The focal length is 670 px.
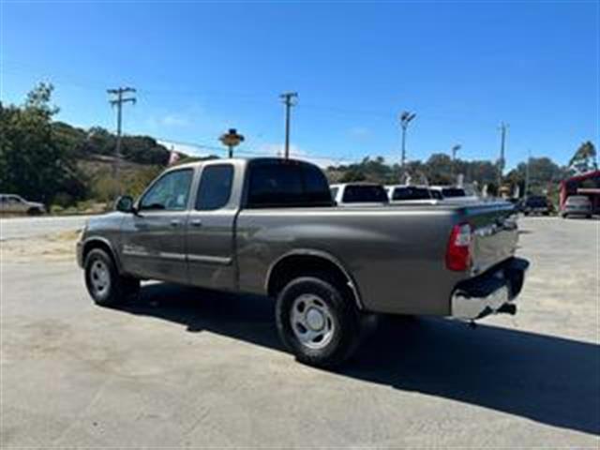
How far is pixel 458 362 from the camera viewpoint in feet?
22.1

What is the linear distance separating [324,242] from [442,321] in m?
3.04

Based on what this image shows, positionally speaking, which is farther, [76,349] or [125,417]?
[76,349]

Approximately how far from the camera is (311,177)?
8.40 meters

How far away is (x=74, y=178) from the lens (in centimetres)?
7281

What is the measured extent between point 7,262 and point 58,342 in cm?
870

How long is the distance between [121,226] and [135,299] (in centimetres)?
133

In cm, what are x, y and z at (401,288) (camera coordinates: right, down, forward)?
(88, 55, 580)

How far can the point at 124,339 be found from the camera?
743 centimetres

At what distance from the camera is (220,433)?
4762 millimetres

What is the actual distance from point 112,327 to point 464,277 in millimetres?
4444

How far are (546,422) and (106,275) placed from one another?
20.2 ft

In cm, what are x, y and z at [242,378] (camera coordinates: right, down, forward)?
(-52, 139, 607)

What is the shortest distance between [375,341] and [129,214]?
11.9 ft

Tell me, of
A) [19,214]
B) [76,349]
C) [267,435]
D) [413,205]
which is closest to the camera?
[267,435]

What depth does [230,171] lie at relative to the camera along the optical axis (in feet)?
24.7

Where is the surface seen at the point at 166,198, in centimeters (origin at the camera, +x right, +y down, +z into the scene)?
(-166, -33, 832)

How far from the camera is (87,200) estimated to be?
7288 centimetres

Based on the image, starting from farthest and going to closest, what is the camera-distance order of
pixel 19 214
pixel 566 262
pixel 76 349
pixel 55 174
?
pixel 55 174 → pixel 19 214 → pixel 566 262 → pixel 76 349

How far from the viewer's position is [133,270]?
867 cm

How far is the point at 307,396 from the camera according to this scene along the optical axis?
5.59m

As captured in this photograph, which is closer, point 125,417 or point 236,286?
point 125,417
